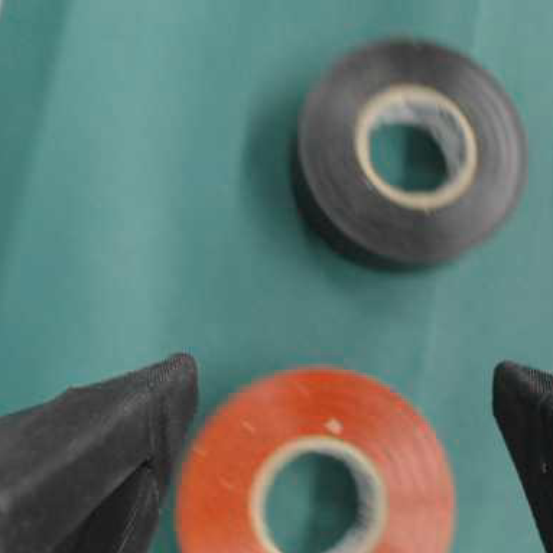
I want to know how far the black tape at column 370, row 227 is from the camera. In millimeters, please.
259 millimeters
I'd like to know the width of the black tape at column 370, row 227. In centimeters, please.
6.9 centimeters
